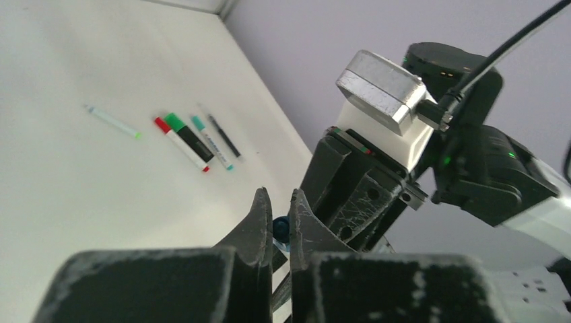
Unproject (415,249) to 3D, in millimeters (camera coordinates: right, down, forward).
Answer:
(320, 219, 719)

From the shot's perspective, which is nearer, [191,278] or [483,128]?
[191,278]

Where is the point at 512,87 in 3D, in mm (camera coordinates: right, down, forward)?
(426, -143, 542)

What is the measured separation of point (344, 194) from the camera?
0.637 feet

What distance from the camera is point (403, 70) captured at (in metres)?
0.143

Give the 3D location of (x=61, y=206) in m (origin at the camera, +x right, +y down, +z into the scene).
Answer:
(-0.265, 0.051, 0.337)

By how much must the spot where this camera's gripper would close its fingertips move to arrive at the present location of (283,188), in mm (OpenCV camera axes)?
(-5, 35, 447)

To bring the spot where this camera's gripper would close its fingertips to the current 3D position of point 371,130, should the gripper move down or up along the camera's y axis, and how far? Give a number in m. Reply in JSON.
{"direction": "up", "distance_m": 0.039}

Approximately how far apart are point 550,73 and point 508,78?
0.059 metres

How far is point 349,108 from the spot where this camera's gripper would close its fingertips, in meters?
0.080

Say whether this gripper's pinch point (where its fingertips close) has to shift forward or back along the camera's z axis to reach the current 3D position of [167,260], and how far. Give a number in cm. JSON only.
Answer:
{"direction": "back", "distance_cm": 11.6}

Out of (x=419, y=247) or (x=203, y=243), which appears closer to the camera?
(x=203, y=243)

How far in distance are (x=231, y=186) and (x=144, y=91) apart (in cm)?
22.1

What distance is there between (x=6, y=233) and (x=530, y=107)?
799 mm

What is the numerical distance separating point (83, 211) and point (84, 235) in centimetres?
3.0

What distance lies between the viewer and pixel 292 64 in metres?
0.779

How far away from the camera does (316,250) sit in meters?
0.078

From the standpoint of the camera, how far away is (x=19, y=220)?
307mm

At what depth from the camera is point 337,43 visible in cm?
69.9

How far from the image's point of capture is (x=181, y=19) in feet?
2.182

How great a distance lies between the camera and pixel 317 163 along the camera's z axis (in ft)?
0.641

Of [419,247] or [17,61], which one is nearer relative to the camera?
[17,61]

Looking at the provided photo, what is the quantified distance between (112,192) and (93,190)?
2.2 cm

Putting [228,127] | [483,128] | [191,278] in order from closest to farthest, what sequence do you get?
1. [191,278]
2. [483,128]
3. [228,127]

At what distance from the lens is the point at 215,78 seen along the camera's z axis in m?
0.635

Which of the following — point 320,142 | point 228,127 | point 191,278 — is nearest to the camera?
point 191,278

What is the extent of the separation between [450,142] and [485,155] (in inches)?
1.04
